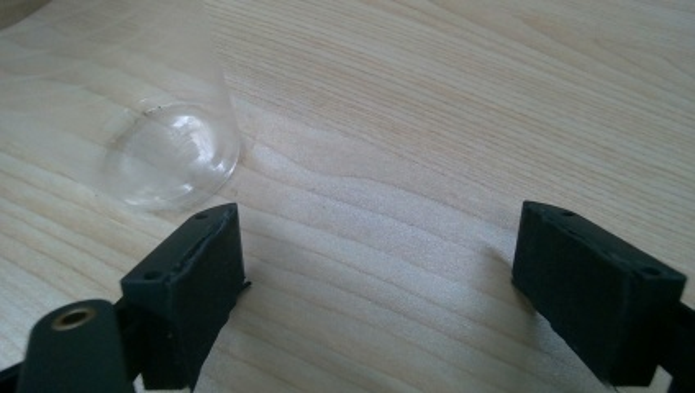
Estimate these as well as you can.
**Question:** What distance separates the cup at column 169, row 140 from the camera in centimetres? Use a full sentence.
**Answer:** The depth of the cup at column 169, row 140 is 12.6 centimeters.

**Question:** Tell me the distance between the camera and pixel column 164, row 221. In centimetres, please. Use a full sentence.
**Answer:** From the look of it, pixel column 164, row 221 is 11.1 centimeters from the camera.

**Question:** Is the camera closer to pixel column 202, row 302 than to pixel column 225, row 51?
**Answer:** Yes

